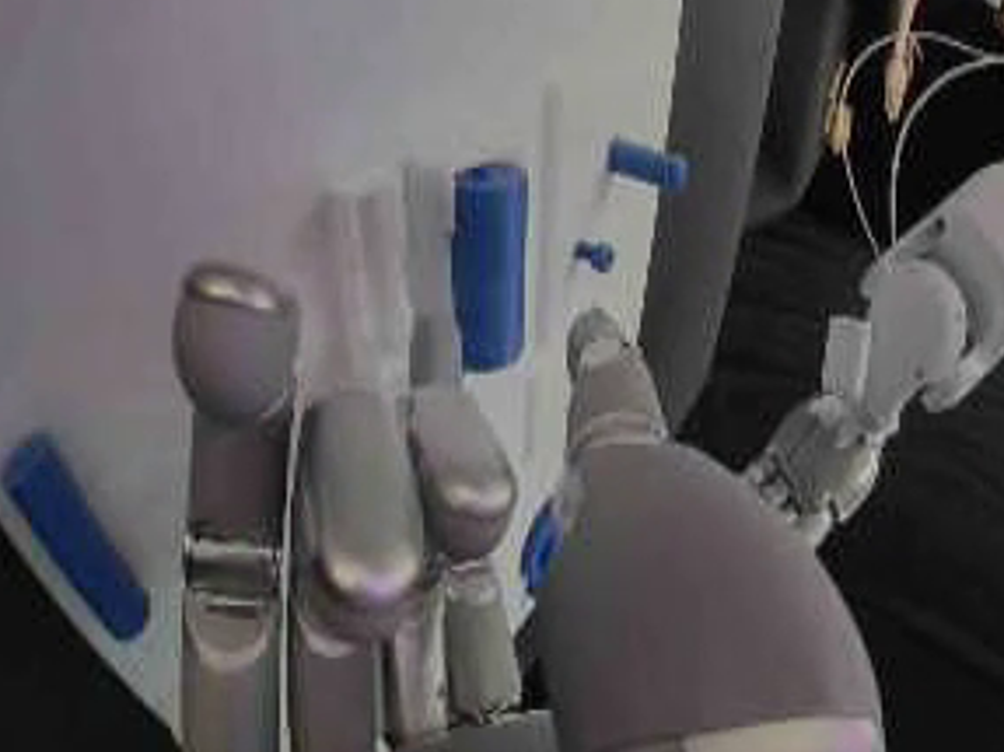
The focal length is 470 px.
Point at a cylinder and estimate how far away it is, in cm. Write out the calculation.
Pixel: (491, 260)
Edges: (453, 269), (522, 269)
Size in pixels = 522 - 453 = 69 px
Real size ≈ 2.4 cm
Distance from the camera = focal length * real size / size in pixels = 470 * 2.4 / 69 = 16.3 cm
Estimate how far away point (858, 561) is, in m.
0.983
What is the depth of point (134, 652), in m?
0.115
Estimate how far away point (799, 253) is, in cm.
215.1
